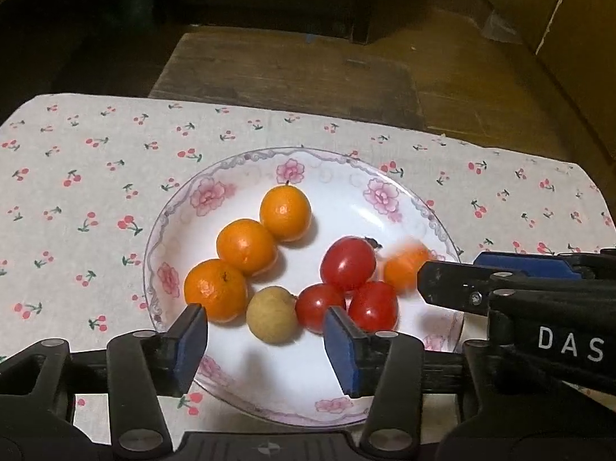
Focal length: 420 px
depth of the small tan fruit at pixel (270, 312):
21.8 centimetres
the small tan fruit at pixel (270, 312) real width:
2.6 centimetres
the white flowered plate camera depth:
21.4 centimetres
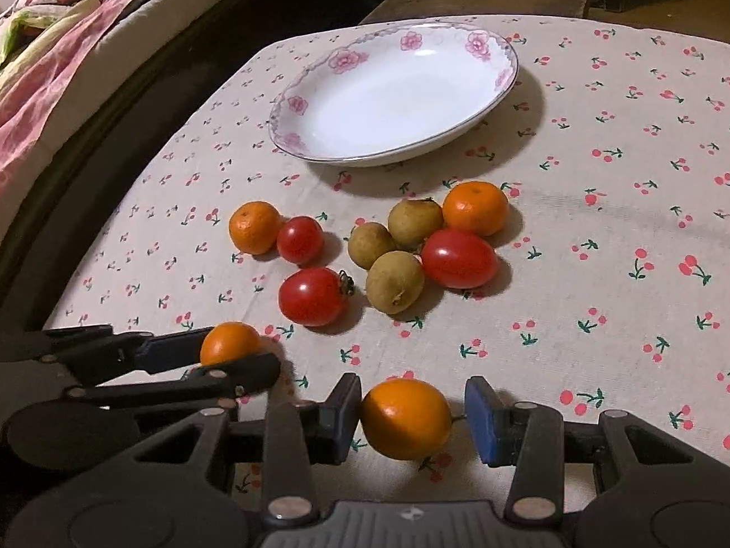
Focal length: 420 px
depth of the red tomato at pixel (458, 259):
19.4 centimetres
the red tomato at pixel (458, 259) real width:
3.7 centimetres
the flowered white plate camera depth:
30.6 centimetres
